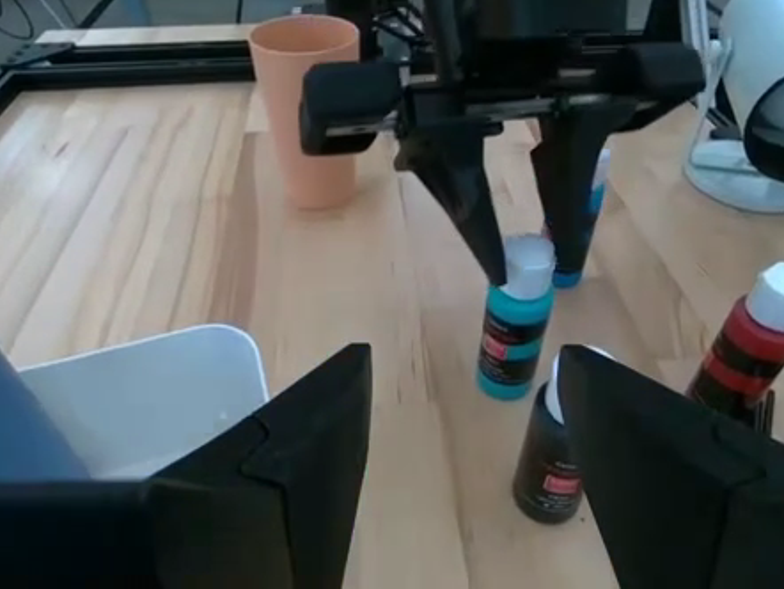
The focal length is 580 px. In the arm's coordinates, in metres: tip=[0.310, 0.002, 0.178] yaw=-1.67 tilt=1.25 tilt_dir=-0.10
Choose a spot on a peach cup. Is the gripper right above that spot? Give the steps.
Peach cup: at (281, 125)
Going straight down, the gripper lands: below the picture
Offset right in the picture ~ -0.110 m
Offset up in the picture ~ 0.317 m
Picture right, in the arm's axes = (cos(yaw), sin(yaw)) = (cos(-1.67), sin(-1.67)) = (-0.099, -0.995)
Picture up, in the arm's axes = (-sin(yaw), cos(yaw)) = (0.995, -0.099)
Move = offset right * picture right + offset up * picture up = -0.110 * (-0.099, -0.995) + 0.317 * (0.995, -0.099) = (0.326, 0.078) m
New position = tip + move = (0.310, 0.002) + (0.326, 0.078) = (0.636, 0.080) m
Distance to move = sqrt(0.326**2 + 0.078**2) = 0.335 m
Lined up (within 0.02 m)? 0.335 >= 0.02, so no
